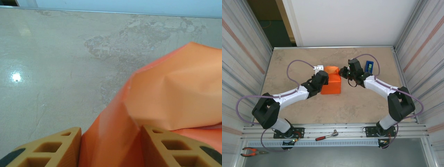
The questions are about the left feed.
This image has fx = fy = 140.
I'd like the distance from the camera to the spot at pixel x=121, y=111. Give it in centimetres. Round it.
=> Around 8 centimetres.
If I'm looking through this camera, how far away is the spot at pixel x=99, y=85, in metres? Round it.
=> Around 0.28 metres.
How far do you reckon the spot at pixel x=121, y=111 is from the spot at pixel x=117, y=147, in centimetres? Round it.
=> Around 2 centimetres.
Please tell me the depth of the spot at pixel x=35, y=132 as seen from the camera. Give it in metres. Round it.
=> Around 0.22 metres.
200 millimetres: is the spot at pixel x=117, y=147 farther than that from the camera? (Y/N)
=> N.
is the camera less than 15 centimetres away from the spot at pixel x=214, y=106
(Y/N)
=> Y.
